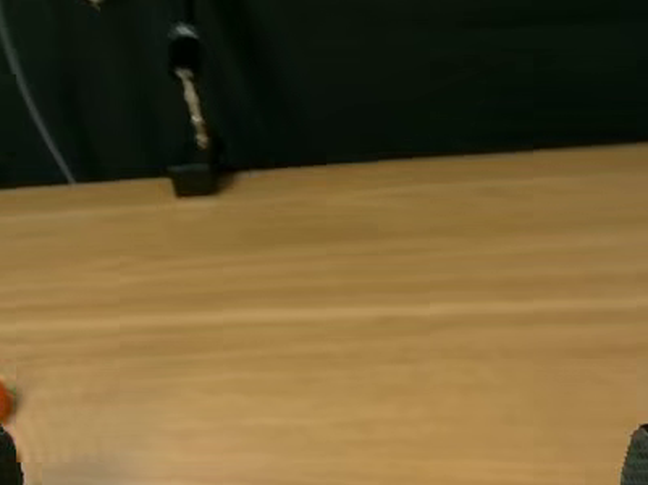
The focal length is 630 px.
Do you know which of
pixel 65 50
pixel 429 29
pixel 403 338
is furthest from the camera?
pixel 65 50

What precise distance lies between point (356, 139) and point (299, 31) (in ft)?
0.464

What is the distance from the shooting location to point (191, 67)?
2.018 ft

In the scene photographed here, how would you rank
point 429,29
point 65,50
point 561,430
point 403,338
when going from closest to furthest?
point 561,430 → point 403,338 → point 429,29 → point 65,50

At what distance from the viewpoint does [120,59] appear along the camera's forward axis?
73.2 cm

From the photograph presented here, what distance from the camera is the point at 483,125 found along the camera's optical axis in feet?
2.342

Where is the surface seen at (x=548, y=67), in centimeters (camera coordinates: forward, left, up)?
(66.8, -24.0, 18.8)

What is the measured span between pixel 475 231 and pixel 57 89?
54.8 cm

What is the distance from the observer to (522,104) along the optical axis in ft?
2.276

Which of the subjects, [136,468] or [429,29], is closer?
[136,468]

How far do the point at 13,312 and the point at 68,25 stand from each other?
0.380 metres

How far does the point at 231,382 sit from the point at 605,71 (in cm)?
51.4

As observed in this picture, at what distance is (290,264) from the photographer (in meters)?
0.511

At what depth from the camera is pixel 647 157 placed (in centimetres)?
57.7

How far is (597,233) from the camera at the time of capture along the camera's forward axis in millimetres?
489

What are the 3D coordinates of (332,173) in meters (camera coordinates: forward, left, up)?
(0.634, -0.008, 0.069)

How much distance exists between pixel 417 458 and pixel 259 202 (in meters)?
0.326

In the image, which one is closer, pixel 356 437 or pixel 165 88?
pixel 356 437

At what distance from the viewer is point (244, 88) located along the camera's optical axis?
740 millimetres

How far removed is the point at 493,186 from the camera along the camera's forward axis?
57.2 cm

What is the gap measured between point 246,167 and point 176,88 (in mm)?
128

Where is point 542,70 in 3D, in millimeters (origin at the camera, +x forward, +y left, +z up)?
(671, -234, 185)

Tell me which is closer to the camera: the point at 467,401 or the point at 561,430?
the point at 561,430
